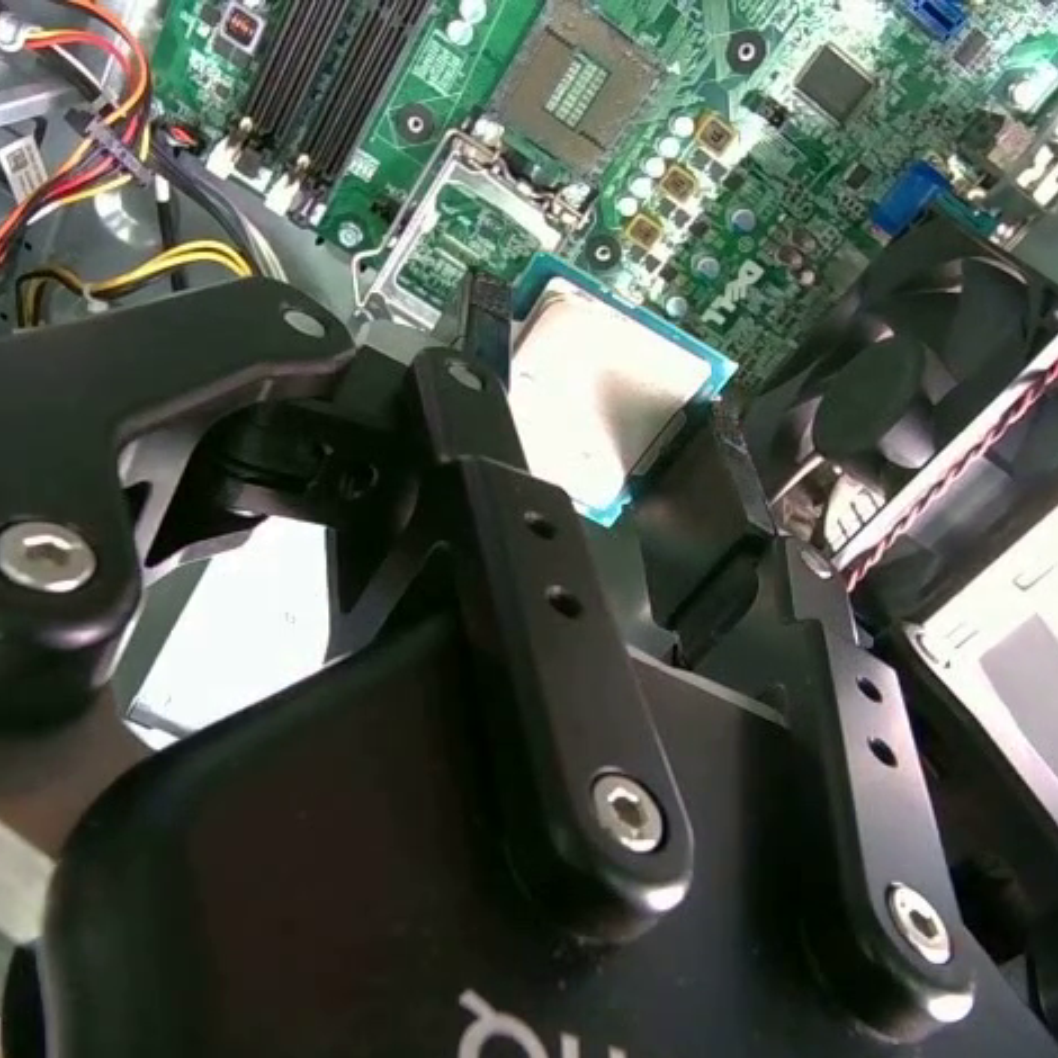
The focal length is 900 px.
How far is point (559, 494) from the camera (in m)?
0.101
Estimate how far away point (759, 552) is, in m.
0.132
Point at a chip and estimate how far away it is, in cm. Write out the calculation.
Position in the image: (834, 84)
Edges: (809, 64), (859, 104)
Size in pixels = sqrt((859 - 809)^2 + (104 - 64)^2) = 64 px
True size: about 2.0 cm
Depth = focal length * true size / size in pixels = 900 * 2.0 / 64 = 28.1 cm
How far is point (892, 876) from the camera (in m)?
0.077
